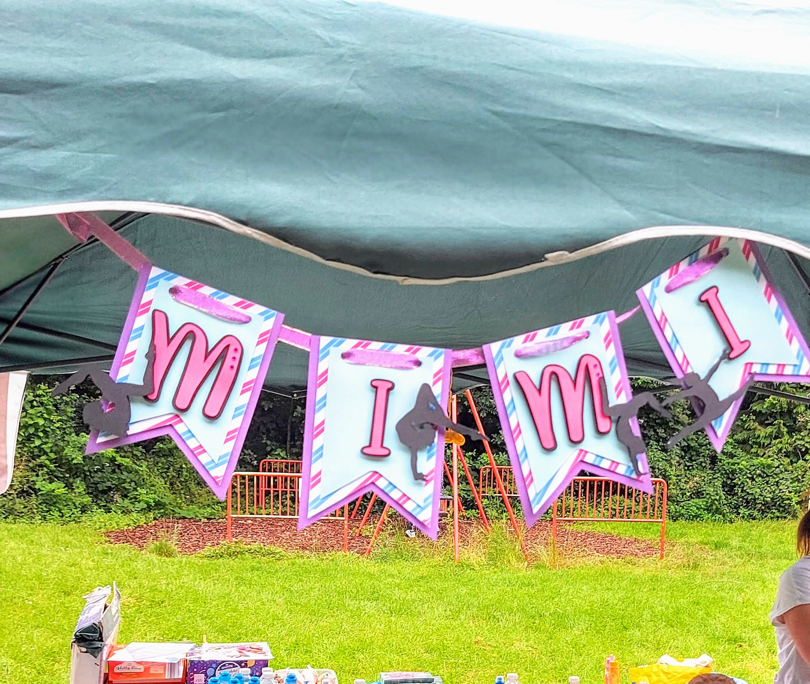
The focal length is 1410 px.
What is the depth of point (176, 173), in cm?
131.2
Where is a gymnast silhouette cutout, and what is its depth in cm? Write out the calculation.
Position in the image: (110, 396)
Edge pixels: (52, 396), (153, 380)
Size in pixels = sqrt((153 - 52)**2 + (396 - 380)**2) = 102 px
Physical size ~ 9.8 cm
Depth = focal length * physical size / size in pixels = 1410 * 9.8 / 102 = 135.5 cm
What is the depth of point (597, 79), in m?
1.372
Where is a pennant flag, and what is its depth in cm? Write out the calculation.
Position in the image: (193, 370)
Edge pixels: (189, 280), (217, 495)
Size in pixels = sqrt((217 - 189)**2 + (495 - 280)**2) = 217 px
Physical size ~ 21.2 cm
Depth = focal length * physical size / size in pixels = 1410 * 21.2 / 217 = 137.8 cm
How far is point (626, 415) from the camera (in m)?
1.403
